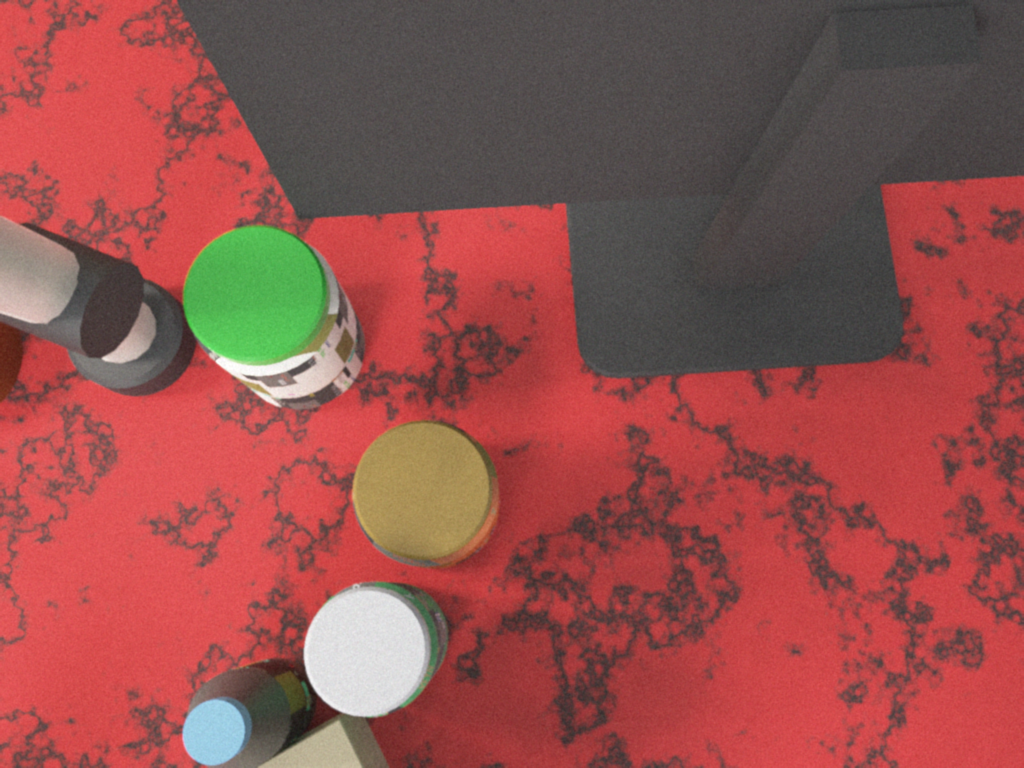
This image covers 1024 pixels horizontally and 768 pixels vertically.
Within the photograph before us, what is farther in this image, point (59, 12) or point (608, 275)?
point (59, 12)

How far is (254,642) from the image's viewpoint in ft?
1.870

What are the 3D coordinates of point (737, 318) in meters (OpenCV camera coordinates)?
(0.151, -0.044, 0.608)

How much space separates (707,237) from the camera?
0.573 m

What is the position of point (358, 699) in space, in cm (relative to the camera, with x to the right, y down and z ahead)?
(-7.6, 15.6, 45.0)

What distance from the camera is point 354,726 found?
522 mm

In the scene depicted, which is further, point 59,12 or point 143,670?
point 59,12

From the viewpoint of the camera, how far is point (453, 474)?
19.48 inches

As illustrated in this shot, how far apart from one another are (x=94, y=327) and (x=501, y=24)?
281mm

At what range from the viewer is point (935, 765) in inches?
21.96

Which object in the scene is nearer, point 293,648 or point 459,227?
point 293,648

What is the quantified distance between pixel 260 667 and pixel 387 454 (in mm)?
140

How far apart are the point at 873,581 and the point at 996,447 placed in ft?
0.408

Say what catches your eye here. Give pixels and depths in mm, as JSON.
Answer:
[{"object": "jar", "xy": [426, 494], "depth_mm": 492}, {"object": "monitor", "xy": [646, 131], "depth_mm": 441}]

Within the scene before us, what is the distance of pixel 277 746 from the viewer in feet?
1.566

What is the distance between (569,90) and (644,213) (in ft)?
0.768

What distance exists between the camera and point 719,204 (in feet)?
2.054

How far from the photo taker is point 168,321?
22.77 inches
